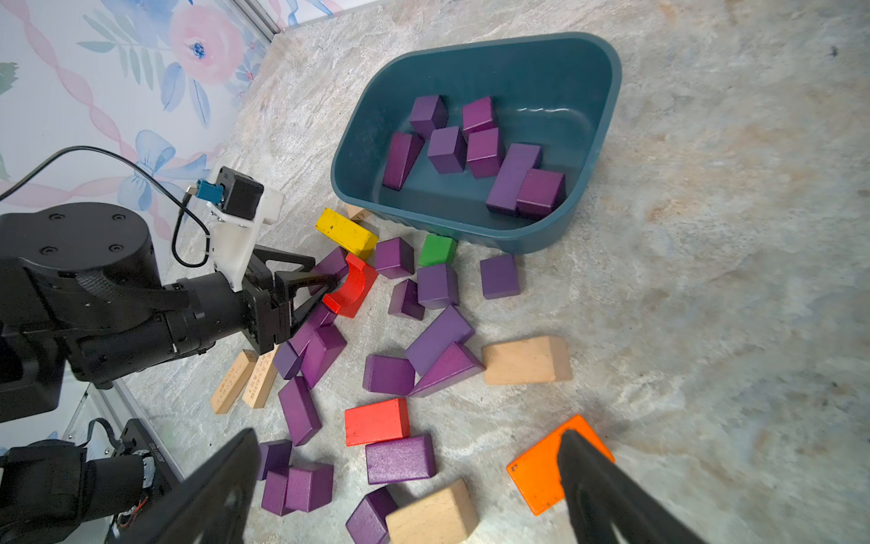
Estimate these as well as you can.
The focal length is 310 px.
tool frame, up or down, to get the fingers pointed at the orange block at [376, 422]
down
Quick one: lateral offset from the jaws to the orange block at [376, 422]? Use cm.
3.8 cm left
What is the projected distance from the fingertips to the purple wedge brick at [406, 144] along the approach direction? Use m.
0.314 m
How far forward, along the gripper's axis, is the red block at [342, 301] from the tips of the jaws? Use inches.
8.8 in
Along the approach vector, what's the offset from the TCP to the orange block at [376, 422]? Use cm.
13.2 cm
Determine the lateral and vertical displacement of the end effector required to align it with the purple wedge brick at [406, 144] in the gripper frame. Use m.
0.014 m left; 0.053 m up
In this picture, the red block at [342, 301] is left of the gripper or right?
left
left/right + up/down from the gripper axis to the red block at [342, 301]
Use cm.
8.2 cm left; 8.8 cm down
